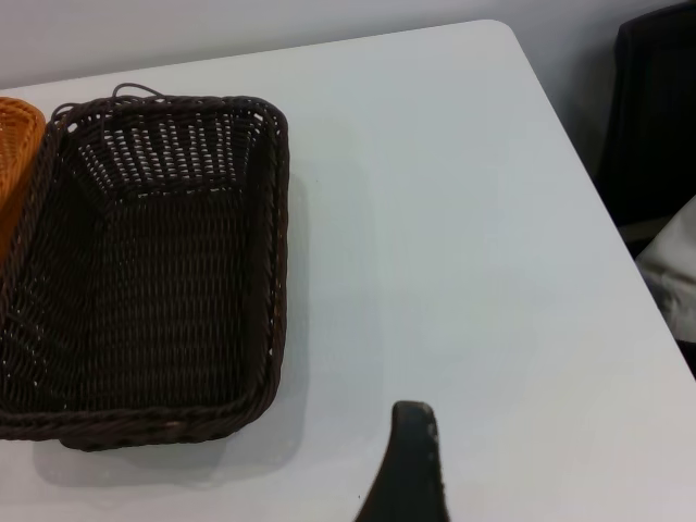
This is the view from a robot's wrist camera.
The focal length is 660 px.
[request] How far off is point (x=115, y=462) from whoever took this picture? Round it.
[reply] 20 in
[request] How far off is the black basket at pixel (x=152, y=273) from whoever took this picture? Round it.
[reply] 23 in
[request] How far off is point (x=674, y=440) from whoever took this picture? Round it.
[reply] 19 in
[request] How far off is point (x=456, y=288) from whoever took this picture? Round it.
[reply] 22 in
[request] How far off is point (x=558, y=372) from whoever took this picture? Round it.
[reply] 20 in
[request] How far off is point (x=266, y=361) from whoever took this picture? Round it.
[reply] 17 in
